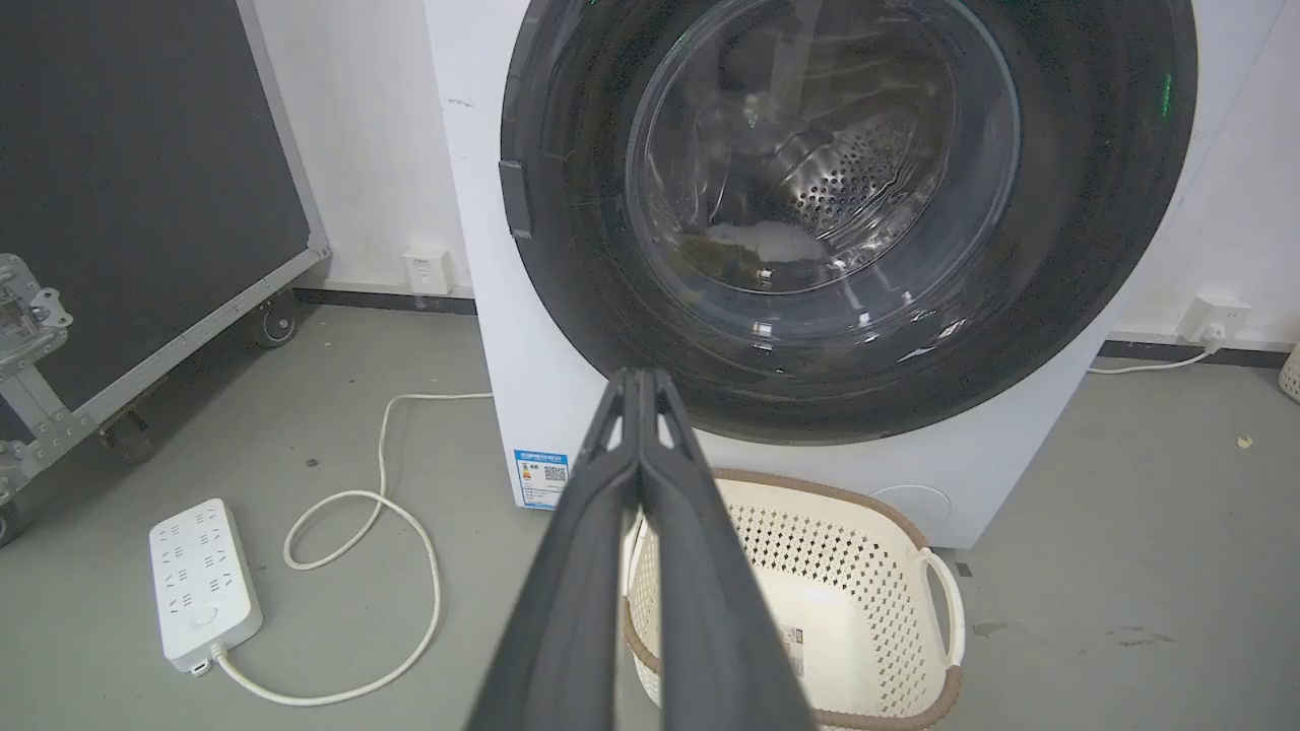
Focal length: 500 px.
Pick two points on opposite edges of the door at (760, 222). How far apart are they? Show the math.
Actual span ≈ 48.6 cm
Opposite edges: (509, 222), (1159, 222)
Span in the image = 1159 − 509 = 650 px
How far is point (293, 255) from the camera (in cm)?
104.4
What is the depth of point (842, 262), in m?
0.467
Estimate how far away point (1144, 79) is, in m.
0.293
